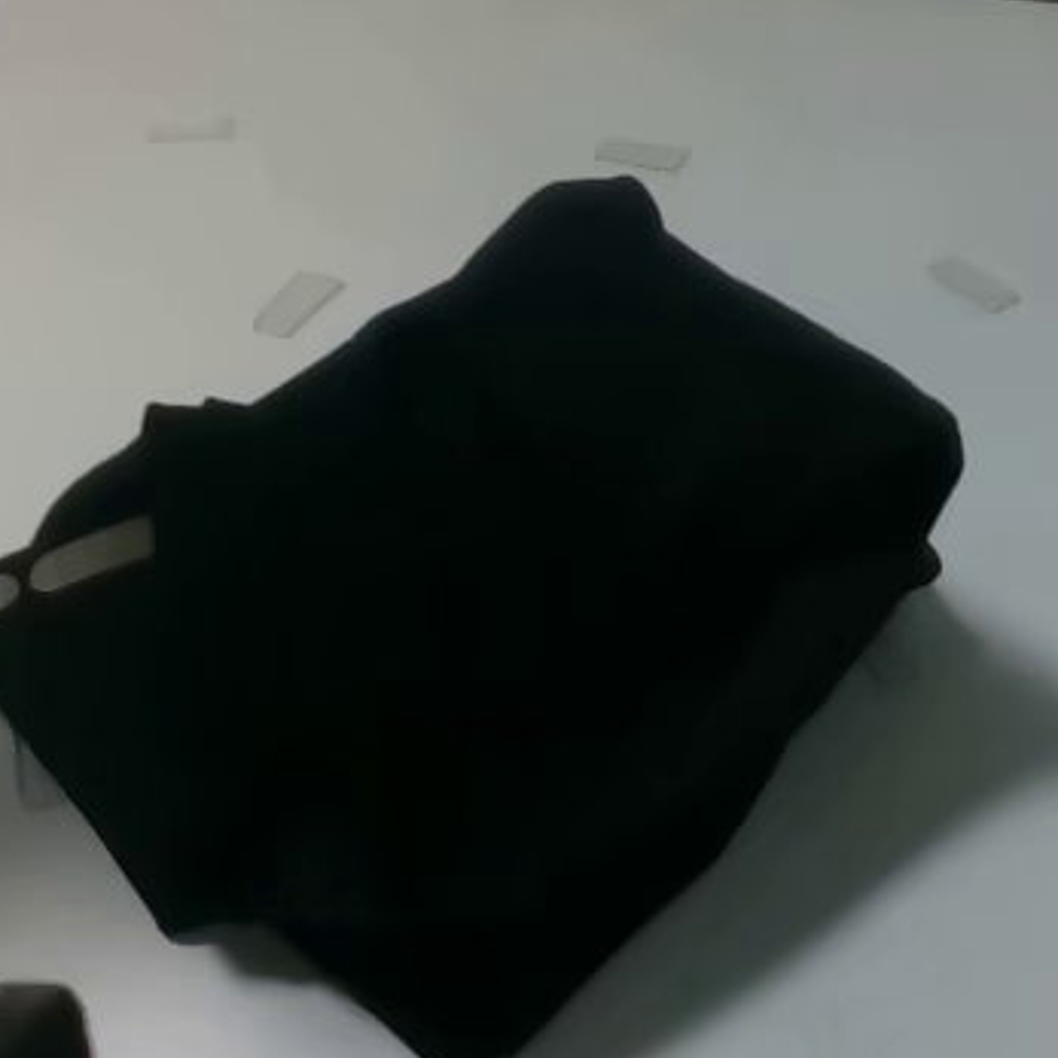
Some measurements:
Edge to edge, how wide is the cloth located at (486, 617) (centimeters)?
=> The cloth located at (486, 617): about 21.4 cm.
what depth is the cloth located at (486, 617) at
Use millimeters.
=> Depth: 452 mm.
